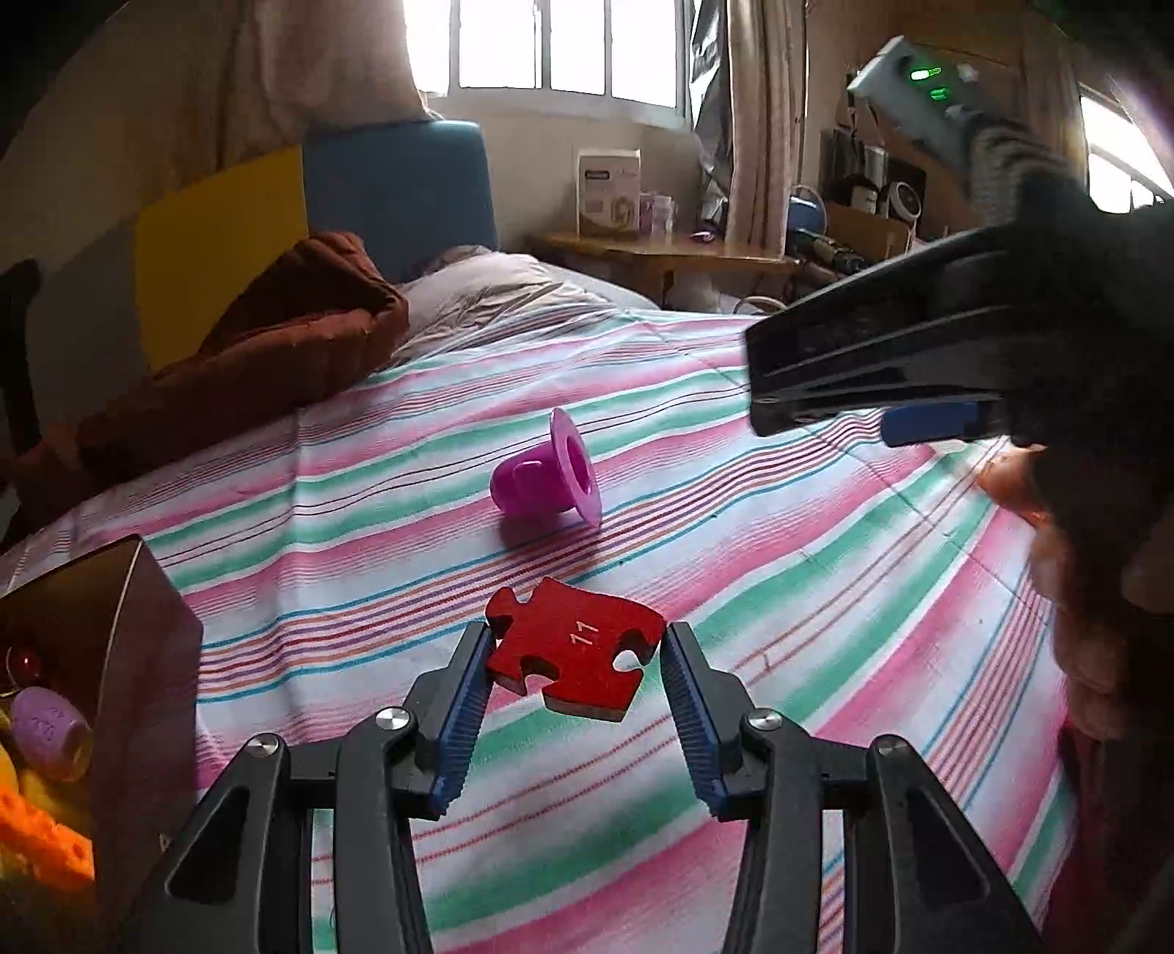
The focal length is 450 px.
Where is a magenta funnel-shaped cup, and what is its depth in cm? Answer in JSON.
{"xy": [547, 481], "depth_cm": 19.1}
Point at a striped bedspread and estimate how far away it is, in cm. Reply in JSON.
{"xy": [734, 558], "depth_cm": 19.2}
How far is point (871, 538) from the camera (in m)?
0.20
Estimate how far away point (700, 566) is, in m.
0.19
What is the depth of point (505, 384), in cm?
32.5
